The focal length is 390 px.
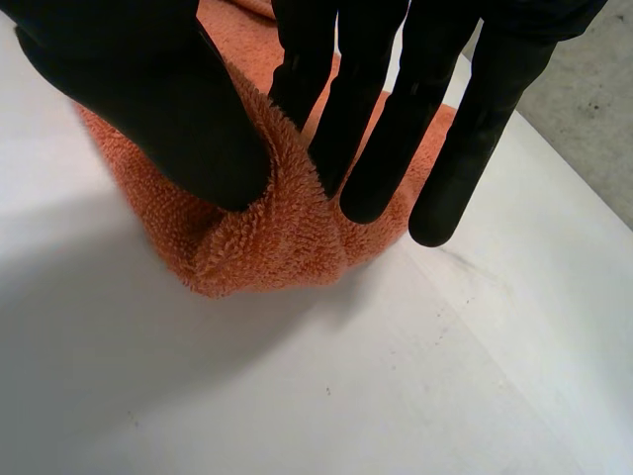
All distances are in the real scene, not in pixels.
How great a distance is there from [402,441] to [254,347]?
0.066 m

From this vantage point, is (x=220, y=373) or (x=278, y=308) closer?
(x=220, y=373)

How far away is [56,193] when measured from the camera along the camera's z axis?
12.7cm

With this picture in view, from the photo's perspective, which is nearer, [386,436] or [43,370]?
[43,370]

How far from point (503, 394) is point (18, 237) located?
8.31 inches

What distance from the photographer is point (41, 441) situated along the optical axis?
0.299 ft

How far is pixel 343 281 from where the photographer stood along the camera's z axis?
17.4 cm

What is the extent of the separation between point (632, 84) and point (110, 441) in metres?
0.719

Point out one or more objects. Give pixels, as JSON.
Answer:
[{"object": "orange towel", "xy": [268, 238]}]

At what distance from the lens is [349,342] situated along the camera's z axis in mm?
156

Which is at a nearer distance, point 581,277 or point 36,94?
point 36,94

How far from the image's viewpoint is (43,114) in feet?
0.460

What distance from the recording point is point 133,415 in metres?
0.103

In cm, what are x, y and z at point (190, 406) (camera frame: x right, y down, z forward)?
(-3.5, 5.0, 11.2)

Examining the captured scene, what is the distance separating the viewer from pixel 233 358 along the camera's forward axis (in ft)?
0.415

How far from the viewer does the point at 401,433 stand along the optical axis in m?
0.144

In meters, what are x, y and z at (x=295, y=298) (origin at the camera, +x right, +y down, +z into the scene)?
(-0.007, 0.025, 0.154)

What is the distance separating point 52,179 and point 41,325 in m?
0.051
